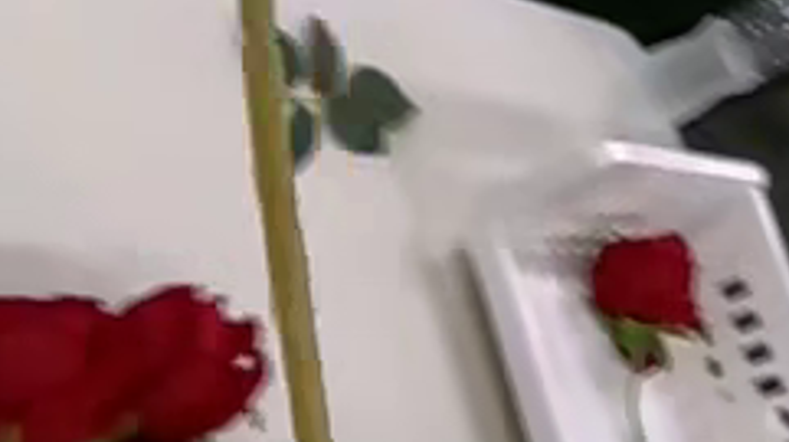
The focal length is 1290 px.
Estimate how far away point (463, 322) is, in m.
0.807
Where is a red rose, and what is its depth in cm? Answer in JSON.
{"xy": [656, 289], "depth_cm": 88.3}
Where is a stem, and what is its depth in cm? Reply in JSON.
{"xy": [633, 381], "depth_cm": 91.7}
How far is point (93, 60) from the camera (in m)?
0.656
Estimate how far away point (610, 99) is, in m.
1.119
